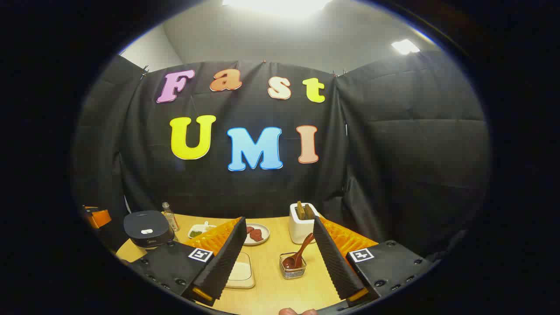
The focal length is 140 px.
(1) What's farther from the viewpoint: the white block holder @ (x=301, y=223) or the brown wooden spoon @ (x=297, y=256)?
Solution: The more distant is the white block holder.
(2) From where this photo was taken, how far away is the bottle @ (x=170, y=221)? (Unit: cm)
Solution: It's about 51 centimetres away.
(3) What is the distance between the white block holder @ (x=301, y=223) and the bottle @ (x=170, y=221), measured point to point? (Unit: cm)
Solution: Just about 69 centimetres.
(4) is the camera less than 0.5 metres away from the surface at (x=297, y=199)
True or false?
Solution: False.
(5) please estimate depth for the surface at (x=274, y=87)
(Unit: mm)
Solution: 930 millimetres or so.
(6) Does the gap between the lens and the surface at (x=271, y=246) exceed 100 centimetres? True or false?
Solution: False.
